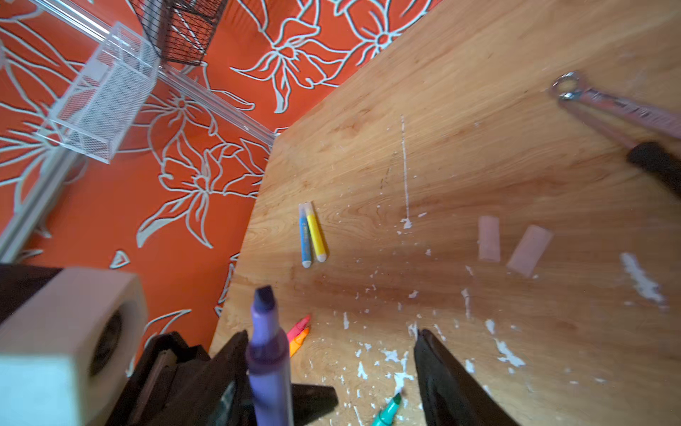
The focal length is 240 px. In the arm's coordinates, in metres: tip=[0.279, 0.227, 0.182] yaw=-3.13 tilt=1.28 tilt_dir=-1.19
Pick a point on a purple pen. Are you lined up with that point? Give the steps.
Purple pen: pixel (268, 361)
Where the gripper would land if lowered vertically: (329, 342)
Gap right in the image ~ 0.001 m
Gap up in the image ~ -0.008 m
Image right, in the arm's axes = (cos(yaw), sin(yaw)) = (cos(-3.13), sin(-3.13)) = (-1.000, -0.012)
Image up, in the arm's axes = (-sin(yaw), cos(yaw)) = (0.012, -1.000)
Move = gap right * image right + gap up * image up = 0.001 * (-1.000, -0.012) + (-0.008) * (0.012, -1.000) = (-0.001, 0.008) m
New position = tip + move = (0.279, 0.227) + (-0.001, 0.008) = (0.278, 0.235) m
Distance to move = sqrt((-0.001)**2 + 0.008**2) = 0.008 m
Lined up (within 0.02 m)? 0.008 < 0.02, so yes
